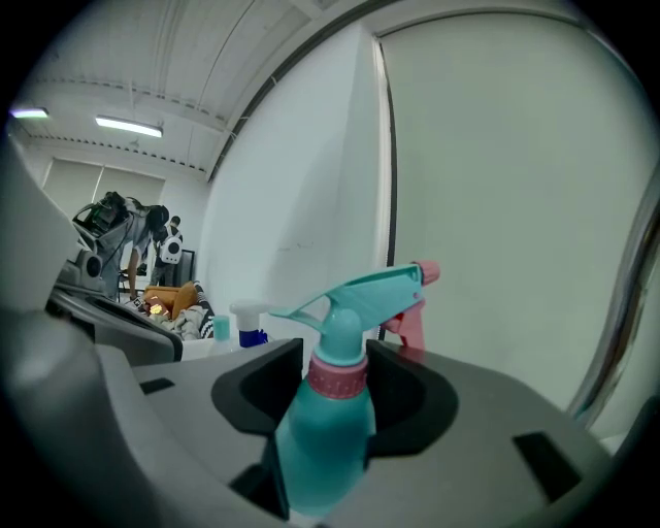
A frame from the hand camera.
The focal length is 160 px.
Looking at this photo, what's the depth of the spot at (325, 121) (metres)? I'd estimate 0.280 metres.
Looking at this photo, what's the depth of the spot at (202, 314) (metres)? I'd estimate 0.709 metres.
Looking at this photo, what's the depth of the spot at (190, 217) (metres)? I'd estimate 2.841 metres.
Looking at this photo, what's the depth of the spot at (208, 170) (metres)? I'd estimate 2.664 metres.
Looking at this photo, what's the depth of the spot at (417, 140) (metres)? I'd estimate 0.314 metres.
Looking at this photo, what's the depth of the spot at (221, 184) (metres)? I'd estimate 1.464 metres.
